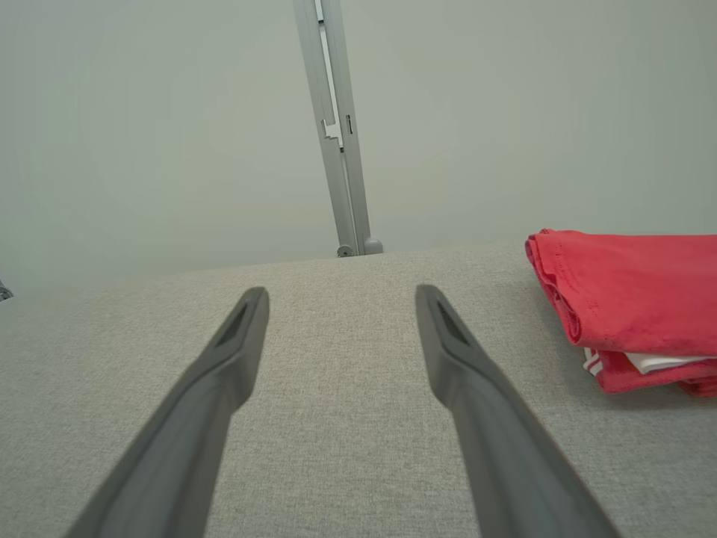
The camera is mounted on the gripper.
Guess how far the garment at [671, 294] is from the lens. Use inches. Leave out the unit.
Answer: 9.6
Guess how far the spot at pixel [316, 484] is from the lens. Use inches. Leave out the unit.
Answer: 8.5
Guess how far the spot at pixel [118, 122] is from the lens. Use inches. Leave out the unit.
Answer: 24.5
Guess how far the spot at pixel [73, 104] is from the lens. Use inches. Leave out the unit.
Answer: 23.8
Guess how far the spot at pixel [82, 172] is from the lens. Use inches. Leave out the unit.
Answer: 26.6
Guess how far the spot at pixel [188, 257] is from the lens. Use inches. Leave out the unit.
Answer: 30.0
